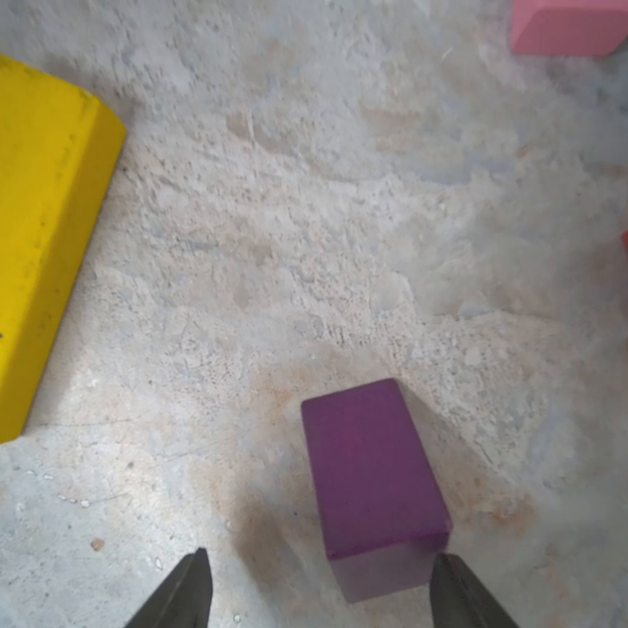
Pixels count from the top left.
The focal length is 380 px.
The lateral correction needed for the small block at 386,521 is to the right.
